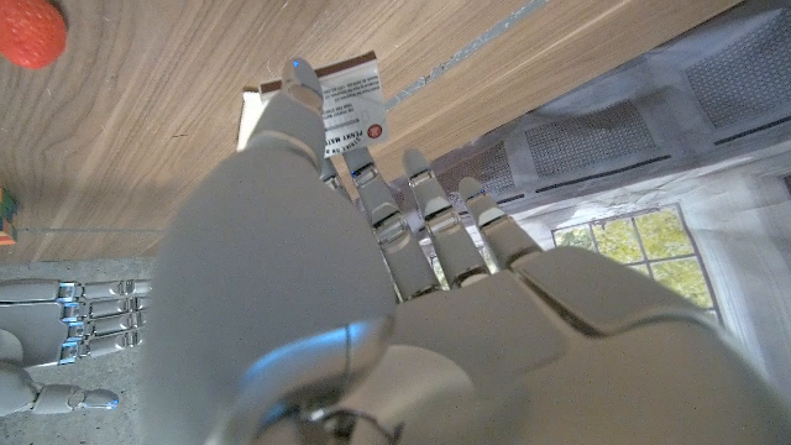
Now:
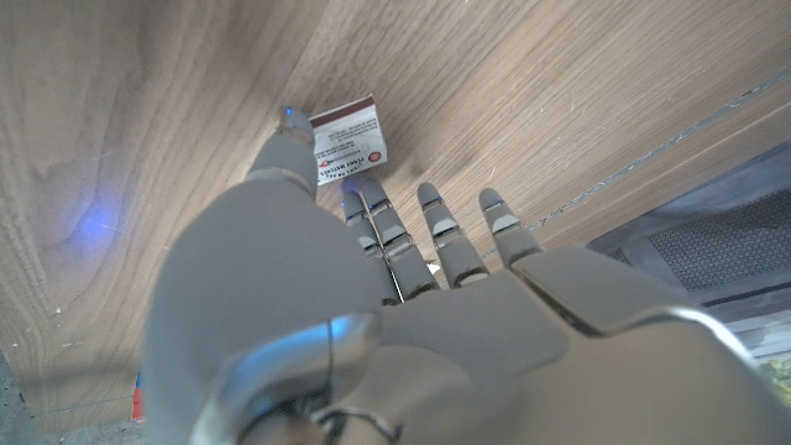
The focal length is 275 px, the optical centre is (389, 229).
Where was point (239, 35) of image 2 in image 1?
out of view
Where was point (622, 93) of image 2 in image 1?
out of view
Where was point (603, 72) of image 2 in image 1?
out of view
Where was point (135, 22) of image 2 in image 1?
out of view
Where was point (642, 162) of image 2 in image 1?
[517, 21]
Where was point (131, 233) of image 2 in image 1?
out of view
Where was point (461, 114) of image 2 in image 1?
out of view
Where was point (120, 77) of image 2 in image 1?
out of view
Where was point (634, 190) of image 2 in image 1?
[515, 69]
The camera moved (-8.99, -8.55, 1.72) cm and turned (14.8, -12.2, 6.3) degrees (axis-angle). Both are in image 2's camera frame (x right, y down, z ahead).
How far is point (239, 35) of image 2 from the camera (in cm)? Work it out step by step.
In image 1: out of view, so can't triangulate
Depth: about 10.4 cm
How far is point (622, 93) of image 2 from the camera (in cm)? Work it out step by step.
In image 1: out of view, so can't triangulate
Depth: about 19.9 cm
